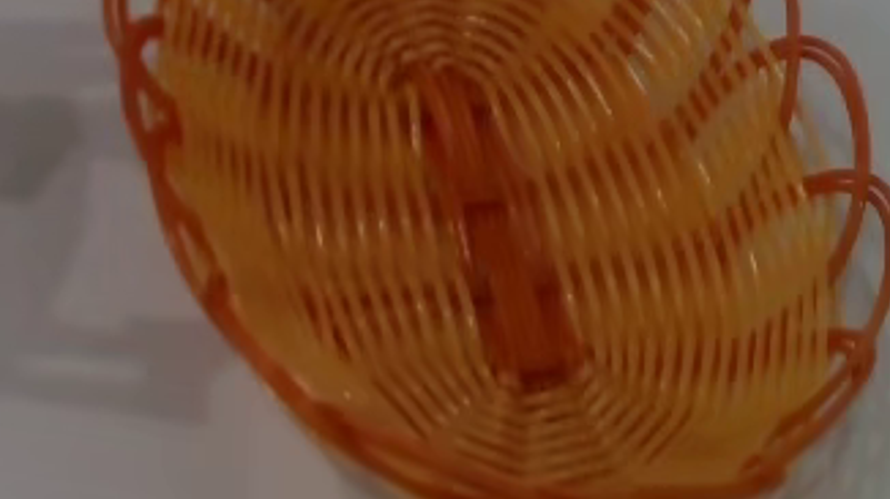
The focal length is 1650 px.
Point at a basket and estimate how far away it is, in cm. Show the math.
Pixel: (503, 200)
Endpoints: (151, 173), (872, 173)
Size in pixels = 872 - 151 = 721 px
Physical size: about 12.2 cm
Depth = focal length * physical size / size in pixels = 1650 * 12.2 / 721 = 27.9 cm
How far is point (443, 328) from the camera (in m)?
0.291
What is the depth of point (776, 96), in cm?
30.8
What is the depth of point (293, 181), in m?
0.296
